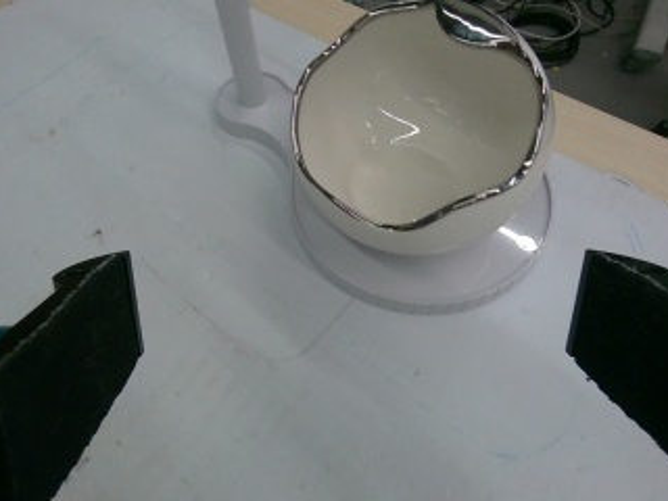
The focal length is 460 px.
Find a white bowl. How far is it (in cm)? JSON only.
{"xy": [422, 109], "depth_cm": 28.3}
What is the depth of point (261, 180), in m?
0.32
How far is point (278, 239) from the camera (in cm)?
29.9
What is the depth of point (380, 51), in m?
0.26
